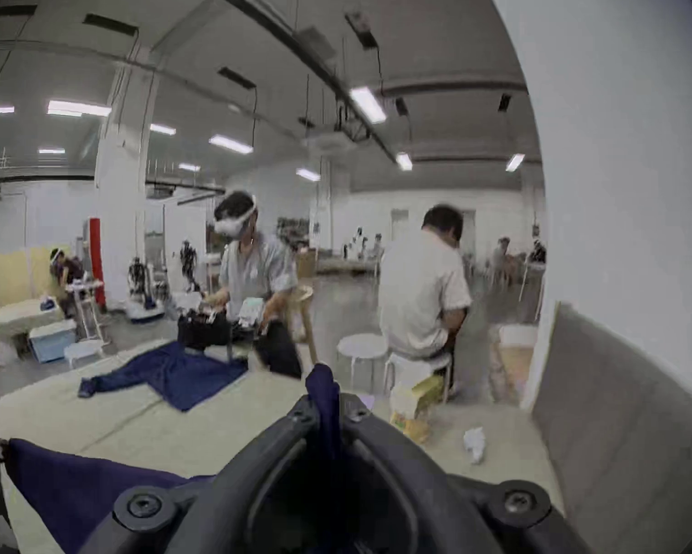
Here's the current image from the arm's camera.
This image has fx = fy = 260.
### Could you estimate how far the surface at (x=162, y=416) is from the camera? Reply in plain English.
The surface at (x=162, y=416) appears at a camera distance of 0.64 meters.

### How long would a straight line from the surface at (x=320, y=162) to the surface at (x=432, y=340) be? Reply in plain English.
The surface at (x=320, y=162) and the surface at (x=432, y=340) sit about 9.16 meters from each other.

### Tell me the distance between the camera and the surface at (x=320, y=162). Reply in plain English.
The image puts the surface at (x=320, y=162) at a depth of 8.97 meters.

